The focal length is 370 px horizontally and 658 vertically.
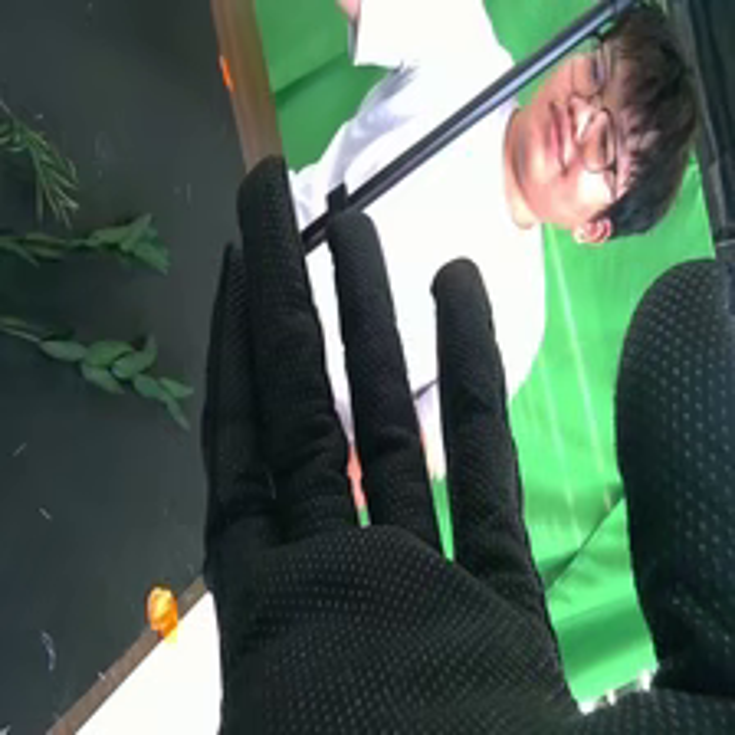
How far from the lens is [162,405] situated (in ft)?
0.76

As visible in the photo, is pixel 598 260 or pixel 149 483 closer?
pixel 149 483

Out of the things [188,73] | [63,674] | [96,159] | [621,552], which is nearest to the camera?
[63,674]

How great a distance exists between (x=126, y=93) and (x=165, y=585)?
0.19 m

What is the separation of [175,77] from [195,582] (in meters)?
0.23

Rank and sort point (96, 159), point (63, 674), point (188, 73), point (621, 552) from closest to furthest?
point (63, 674) < point (96, 159) < point (188, 73) < point (621, 552)

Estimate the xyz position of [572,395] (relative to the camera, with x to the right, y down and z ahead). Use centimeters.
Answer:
(66.0, 5.6, 120.9)

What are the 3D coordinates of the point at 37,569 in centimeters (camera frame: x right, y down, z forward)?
(-13.9, 4.8, 15.4)

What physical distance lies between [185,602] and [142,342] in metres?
0.09

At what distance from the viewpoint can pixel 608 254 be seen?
46.10 inches

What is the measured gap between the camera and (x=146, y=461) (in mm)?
213

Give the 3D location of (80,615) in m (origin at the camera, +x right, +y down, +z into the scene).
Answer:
(-0.131, 0.064, 0.165)

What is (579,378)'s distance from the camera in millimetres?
1204

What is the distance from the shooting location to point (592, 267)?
118.3cm

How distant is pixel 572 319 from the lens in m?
1.20

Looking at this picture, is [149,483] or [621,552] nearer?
[149,483]

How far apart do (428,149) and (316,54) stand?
0.88 meters

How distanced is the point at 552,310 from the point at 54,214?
1.28m

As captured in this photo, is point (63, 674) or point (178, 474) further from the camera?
point (178, 474)

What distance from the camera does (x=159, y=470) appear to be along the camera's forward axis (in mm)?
220

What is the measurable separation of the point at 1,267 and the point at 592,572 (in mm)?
1424

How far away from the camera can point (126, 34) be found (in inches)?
10.32

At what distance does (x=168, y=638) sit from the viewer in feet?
0.67
